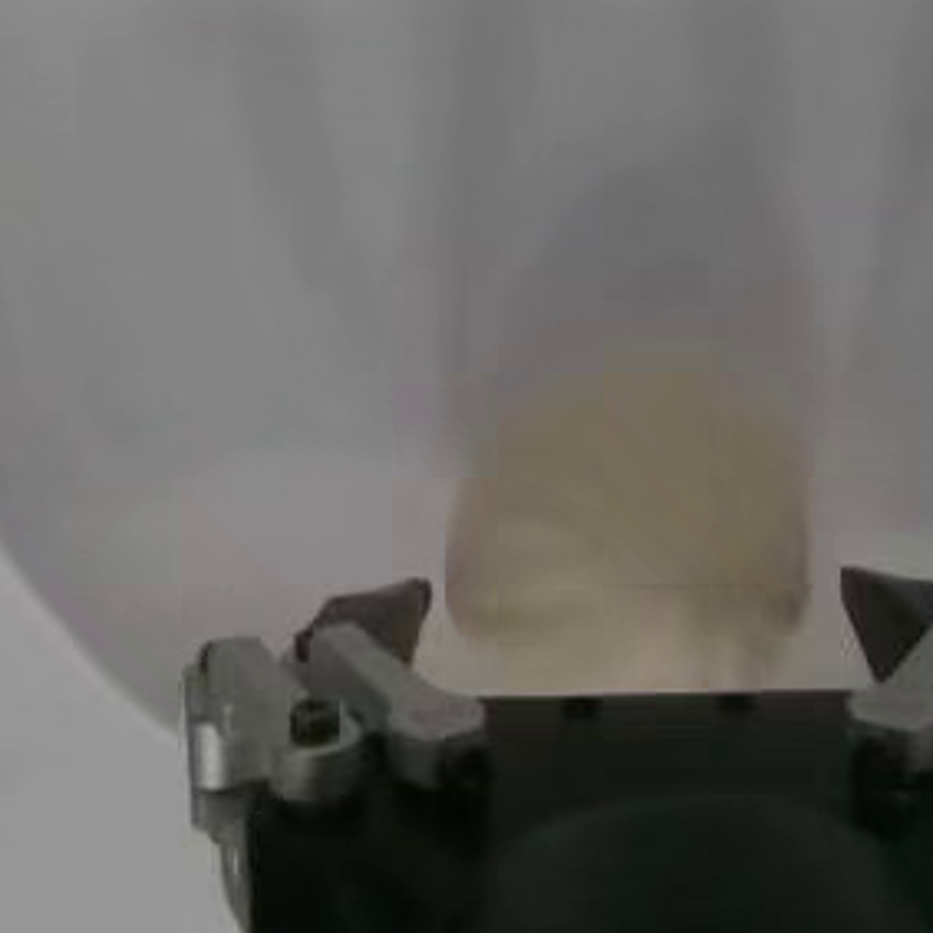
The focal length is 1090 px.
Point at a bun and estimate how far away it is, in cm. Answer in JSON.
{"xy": [634, 525], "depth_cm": 24.9}
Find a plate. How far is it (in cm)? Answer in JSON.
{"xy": [212, 239], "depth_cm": 23.3}
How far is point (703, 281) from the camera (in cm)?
25.0
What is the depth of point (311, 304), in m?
0.239
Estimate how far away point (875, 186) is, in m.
0.251
